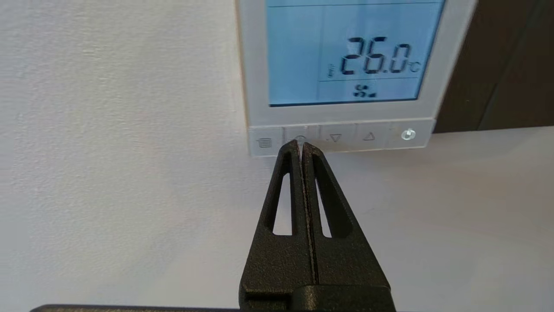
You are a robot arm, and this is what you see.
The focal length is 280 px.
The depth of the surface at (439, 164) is sixteen centimetres.
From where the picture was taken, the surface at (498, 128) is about fourteen centimetres away.
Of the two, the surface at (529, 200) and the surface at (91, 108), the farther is the surface at (529, 200).
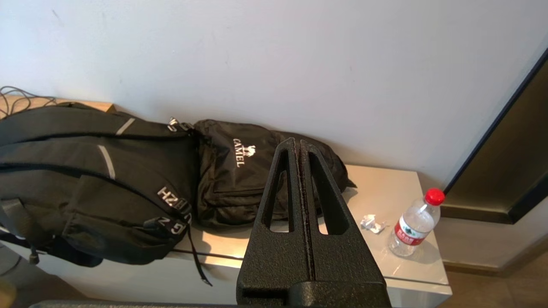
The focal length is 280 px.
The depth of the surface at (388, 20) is fifty-five centimetres.
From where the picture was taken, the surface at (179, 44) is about sixty-four centimetres away.
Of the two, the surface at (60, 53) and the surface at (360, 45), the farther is the surface at (60, 53).
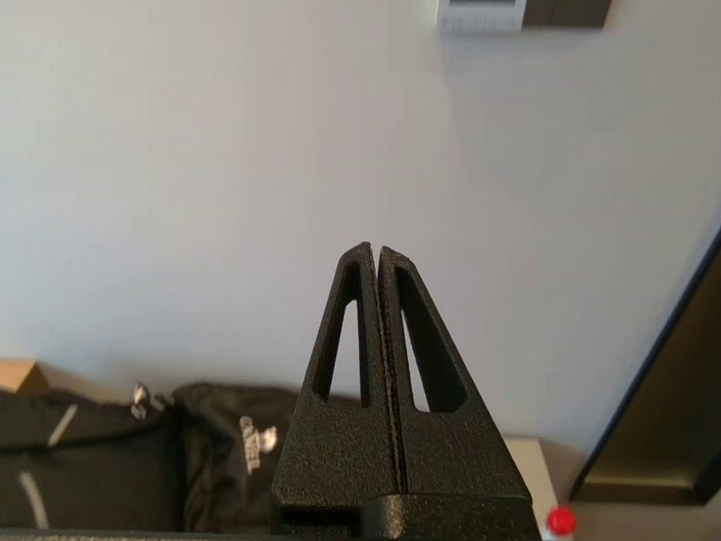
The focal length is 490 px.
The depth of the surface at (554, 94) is fifty-four centimetres.
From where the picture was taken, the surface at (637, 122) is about fifty-six centimetres away.
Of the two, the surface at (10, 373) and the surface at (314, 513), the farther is the surface at (10, 373).
